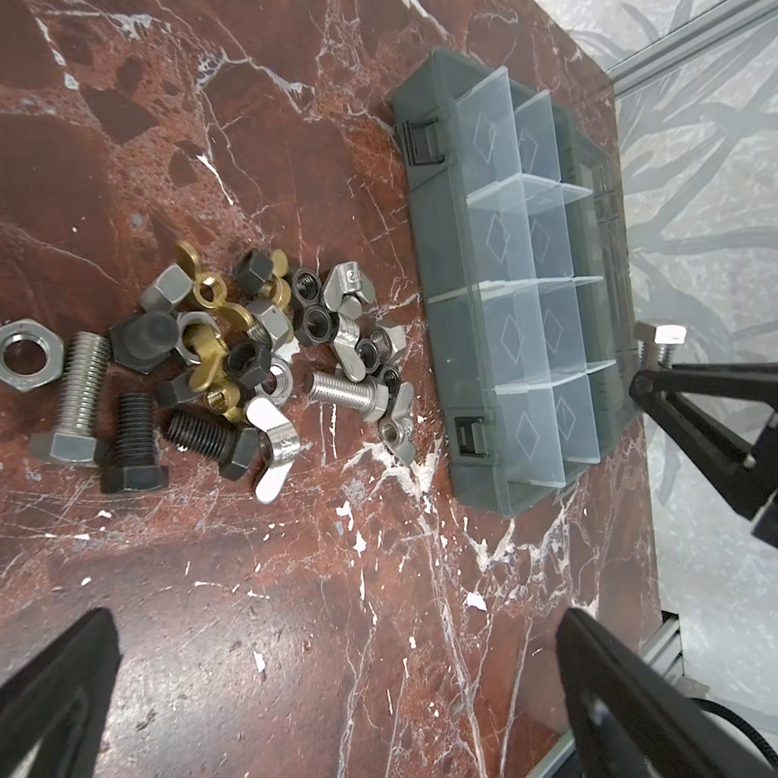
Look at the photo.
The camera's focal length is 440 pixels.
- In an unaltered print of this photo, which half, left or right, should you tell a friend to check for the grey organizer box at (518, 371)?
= right
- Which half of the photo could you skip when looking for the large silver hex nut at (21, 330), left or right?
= right
